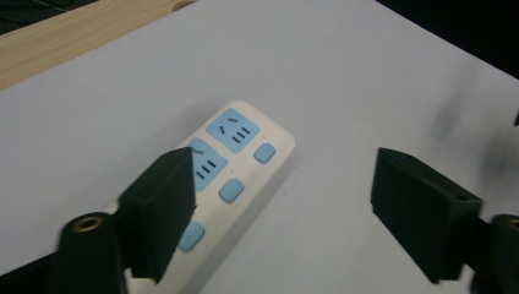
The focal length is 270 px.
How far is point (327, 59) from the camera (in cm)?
34.1
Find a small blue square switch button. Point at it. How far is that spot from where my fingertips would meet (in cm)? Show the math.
Where the fingertips would meet: pixel (282, 164), depth ≈ 11.4 cm
Small blue square switch button: pixel (233, 188), depth ≈ 19.6 cm
Forward = object depth − fingertip depth = 19.6 − 11.4 = 8.2 cm
Right of the fingertips ≈ -2.9 cm
Down from the fingertips ≈ 2.3 cm
Total distance = √(forward² + right² + down²) = √(8.2² + (-2.9)² + 2.3²) = 9.0 cm
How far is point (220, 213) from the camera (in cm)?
18.6
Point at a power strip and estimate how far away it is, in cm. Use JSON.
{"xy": [242, 145], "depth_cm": 21.6}
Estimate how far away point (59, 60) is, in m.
0.282
